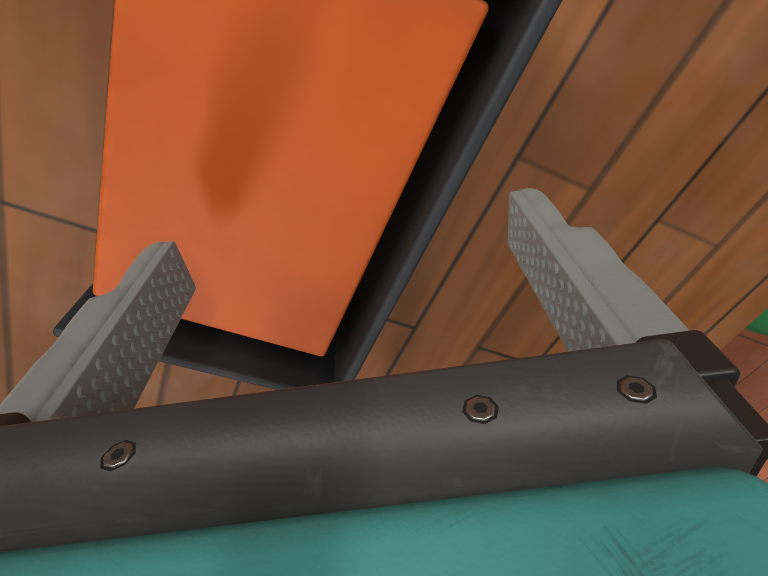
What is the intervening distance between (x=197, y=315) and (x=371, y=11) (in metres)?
0.139

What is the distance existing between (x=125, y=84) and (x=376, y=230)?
0.318 ft

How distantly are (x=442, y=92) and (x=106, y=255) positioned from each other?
144 millimetres

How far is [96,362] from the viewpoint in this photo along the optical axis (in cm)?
10.3

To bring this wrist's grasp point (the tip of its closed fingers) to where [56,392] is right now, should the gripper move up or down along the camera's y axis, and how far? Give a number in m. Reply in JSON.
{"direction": "down", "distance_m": 0.038}

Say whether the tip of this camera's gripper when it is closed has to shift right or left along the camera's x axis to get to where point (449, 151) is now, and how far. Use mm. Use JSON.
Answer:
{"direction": "right", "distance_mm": 38}

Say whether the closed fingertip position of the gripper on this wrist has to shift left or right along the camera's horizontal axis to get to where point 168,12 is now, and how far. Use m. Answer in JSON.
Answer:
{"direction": "left", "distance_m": 0.051}

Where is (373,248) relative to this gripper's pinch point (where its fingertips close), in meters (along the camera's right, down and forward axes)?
(0.009, -0.001, 0.031)

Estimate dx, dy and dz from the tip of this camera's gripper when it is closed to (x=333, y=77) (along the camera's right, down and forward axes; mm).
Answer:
(-3, -53, -7)

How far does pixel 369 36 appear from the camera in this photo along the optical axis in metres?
0.138

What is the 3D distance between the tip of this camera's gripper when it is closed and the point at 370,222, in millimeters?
27

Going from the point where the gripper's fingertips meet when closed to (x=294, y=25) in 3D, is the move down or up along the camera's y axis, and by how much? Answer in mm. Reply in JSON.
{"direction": "up", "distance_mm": 64}

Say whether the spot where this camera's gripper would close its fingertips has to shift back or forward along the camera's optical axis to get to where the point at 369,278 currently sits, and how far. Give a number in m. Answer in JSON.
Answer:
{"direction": "forward", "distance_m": 0.070}

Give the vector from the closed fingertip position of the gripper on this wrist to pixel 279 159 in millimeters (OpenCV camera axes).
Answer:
(-24, -30, 8)

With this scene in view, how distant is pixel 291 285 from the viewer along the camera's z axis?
0.190 meters

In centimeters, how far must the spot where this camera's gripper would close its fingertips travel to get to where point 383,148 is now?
3.7

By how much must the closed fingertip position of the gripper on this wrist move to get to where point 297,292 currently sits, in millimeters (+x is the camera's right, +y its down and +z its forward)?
(-24, 18, 41)

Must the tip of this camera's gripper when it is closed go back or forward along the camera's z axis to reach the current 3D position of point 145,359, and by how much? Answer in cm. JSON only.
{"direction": "back", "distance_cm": 3.0}

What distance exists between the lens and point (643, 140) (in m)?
0.238

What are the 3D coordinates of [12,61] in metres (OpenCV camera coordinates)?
(-0.170, -0.103, 0.203)
